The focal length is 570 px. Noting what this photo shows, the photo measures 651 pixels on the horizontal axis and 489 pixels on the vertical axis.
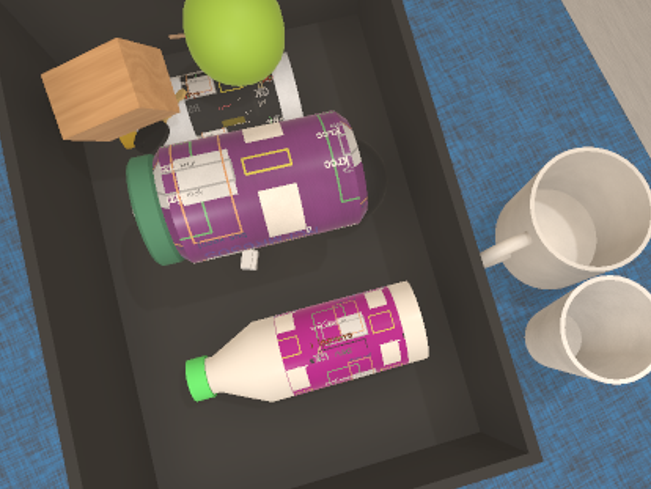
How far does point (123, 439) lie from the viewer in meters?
0.394

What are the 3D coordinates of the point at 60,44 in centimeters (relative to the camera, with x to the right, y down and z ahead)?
(-19.8, -14.9, 46.3)

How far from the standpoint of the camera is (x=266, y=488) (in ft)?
1.403

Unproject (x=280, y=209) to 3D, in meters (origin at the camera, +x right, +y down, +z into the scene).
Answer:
(-0.025, -0.020, 0.339)

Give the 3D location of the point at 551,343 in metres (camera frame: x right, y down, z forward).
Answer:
(0.153, 0.067, 0.374)

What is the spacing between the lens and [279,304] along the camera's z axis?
1.501ft

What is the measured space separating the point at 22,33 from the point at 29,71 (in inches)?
1.20

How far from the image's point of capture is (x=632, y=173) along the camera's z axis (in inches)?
15.25

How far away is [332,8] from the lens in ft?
1.625

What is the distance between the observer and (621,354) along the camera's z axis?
0.381 m

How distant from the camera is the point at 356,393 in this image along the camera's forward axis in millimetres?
441

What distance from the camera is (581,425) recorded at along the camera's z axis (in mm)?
433

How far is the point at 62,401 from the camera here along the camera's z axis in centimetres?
33.1
